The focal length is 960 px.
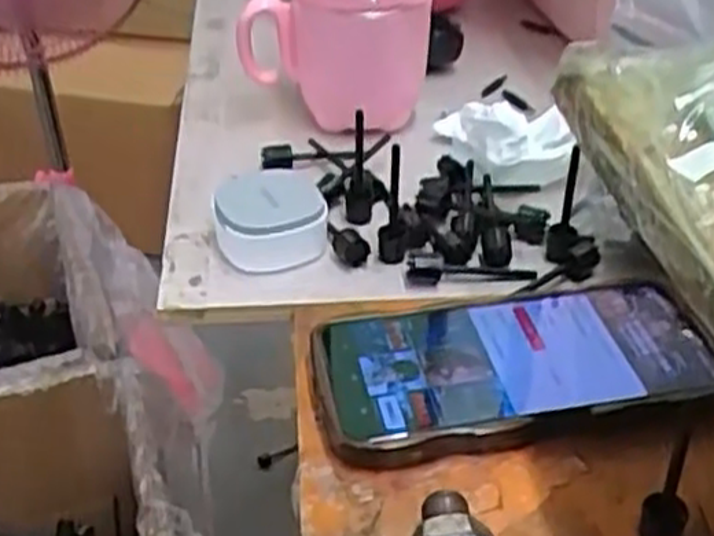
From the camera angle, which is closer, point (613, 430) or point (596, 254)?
point (613, 430)

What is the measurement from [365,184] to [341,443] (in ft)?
0.593

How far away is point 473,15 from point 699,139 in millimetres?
464

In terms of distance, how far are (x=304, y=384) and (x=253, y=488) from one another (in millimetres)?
921

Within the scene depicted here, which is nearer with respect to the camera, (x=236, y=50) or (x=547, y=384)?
(x=547, y=384)

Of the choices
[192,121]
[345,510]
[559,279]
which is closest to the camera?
[345,510]

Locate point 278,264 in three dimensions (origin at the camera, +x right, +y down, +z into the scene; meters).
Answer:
(-0.039, -0.002, 0.471)

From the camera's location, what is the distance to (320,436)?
385mm

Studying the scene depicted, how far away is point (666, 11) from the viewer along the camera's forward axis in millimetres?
490

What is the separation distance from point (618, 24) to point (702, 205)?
0.797ft

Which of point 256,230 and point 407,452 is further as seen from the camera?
point 256,230

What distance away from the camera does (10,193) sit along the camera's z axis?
40.12 inches

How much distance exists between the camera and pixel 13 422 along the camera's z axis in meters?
0.785

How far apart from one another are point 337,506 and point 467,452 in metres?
0.054

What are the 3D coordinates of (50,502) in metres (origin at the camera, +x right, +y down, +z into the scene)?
(-0.268, 0.205, 0.844)

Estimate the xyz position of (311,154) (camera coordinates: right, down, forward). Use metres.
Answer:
(-0.026, -0.065, 0.555)

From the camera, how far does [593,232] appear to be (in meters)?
0.501

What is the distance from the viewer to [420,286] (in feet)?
1.506

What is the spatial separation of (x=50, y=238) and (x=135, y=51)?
531 millimetres

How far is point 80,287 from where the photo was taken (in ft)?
2.976

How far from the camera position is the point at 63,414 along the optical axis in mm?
781

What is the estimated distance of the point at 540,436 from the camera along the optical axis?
0.376 metres

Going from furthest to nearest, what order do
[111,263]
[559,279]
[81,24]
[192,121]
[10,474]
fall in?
1. [81,24]
2. [111,263]
3. [10,474]
4. [192,121]
5. [559,279]
